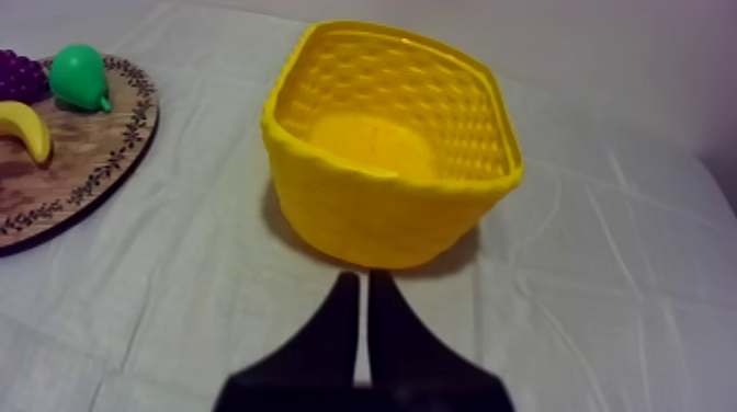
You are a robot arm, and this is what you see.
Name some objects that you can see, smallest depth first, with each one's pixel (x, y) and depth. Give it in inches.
1. round wooden board: [93, 153], 12.7 in
2. green toy pear: [77, 75], 13.1 in
3. yellow plastic basket: [386, 146], 16.7 in

